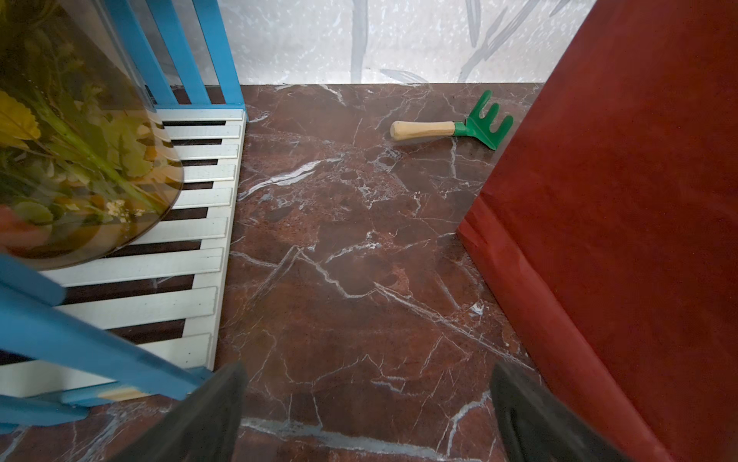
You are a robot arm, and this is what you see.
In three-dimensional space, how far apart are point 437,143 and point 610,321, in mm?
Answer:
About 265 mm.
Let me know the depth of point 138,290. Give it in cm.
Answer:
About 19.2 cm.
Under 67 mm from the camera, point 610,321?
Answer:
no
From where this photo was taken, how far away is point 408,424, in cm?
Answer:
Looks like 17.4 cm.
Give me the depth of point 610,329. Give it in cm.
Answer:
14.1 cm or so.
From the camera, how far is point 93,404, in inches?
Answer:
Its depth is about 6.1 in.
